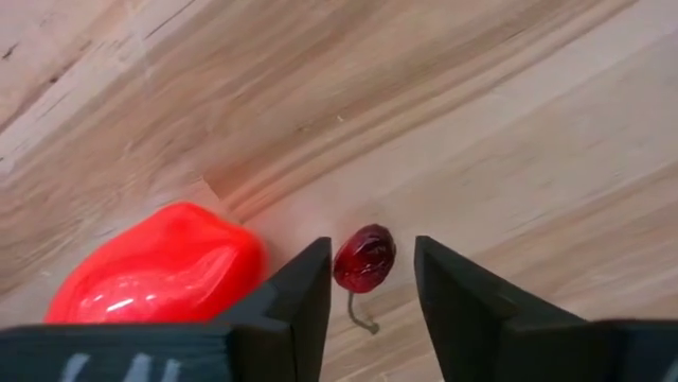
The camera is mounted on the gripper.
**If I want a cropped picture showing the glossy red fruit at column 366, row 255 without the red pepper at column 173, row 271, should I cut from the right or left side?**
left

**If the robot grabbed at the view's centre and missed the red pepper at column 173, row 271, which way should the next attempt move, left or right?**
left

